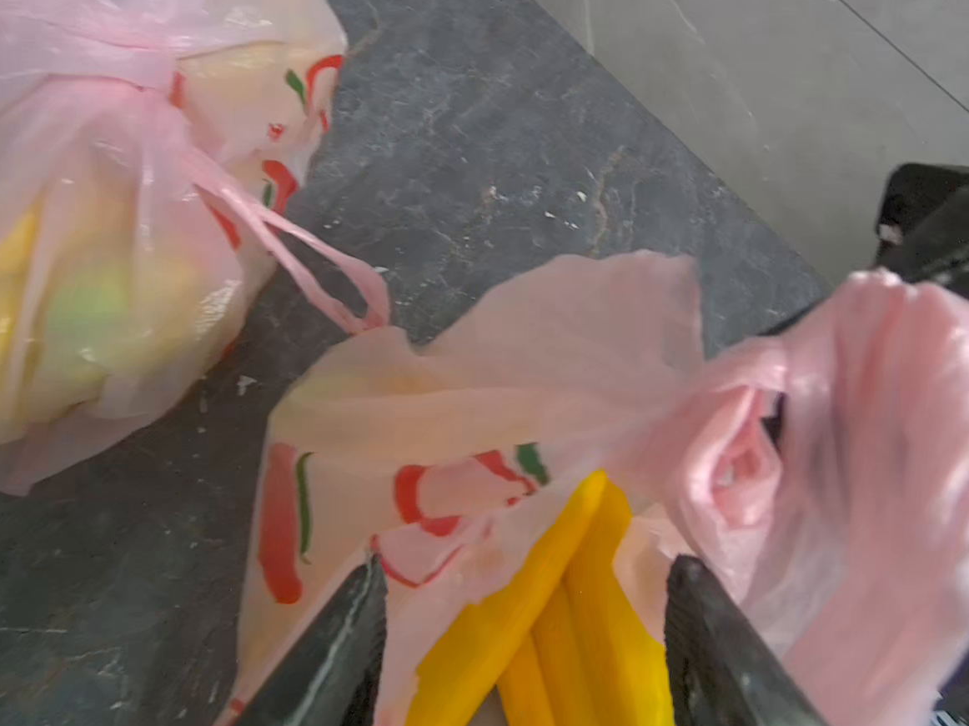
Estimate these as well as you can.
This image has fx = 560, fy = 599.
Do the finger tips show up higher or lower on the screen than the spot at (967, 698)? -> Higher.
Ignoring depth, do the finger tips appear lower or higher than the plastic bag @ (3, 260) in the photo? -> Lower.
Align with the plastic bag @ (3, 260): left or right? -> Left.
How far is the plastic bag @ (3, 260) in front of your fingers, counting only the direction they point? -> 126 mm.
